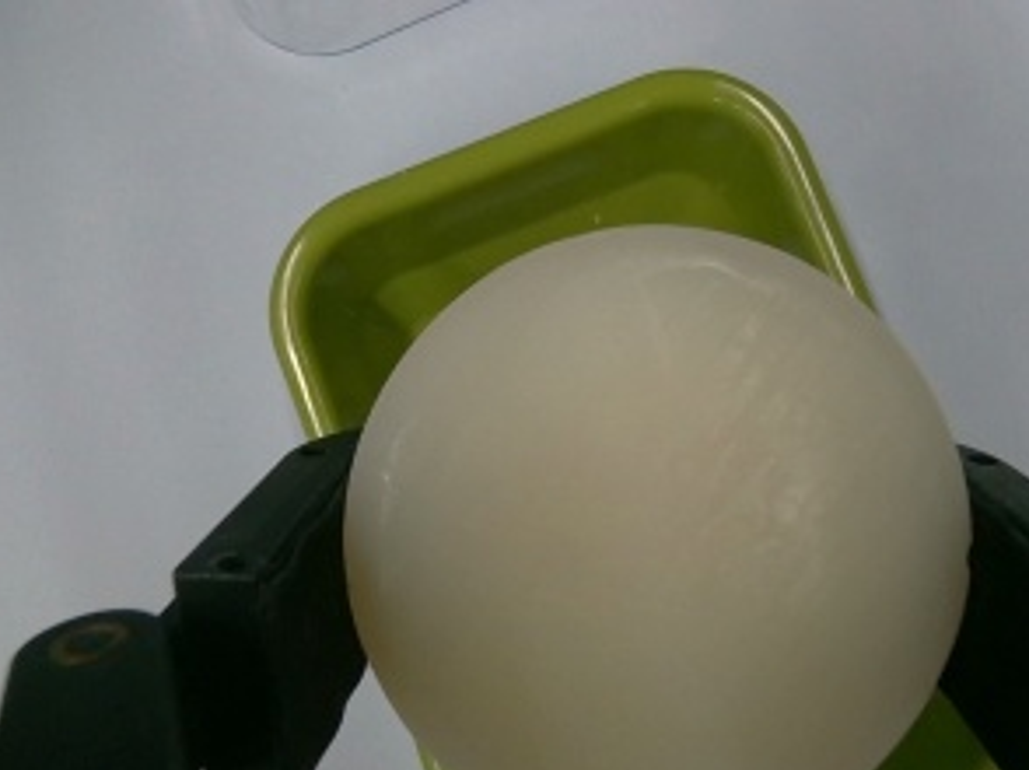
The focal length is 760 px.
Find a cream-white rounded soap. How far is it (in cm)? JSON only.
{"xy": [656, 526], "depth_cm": 6.9}
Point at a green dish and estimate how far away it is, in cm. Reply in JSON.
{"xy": [677, 148], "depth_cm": 13.3}
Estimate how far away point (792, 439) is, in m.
0.070
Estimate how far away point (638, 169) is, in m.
0.137
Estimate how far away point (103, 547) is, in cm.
16.2
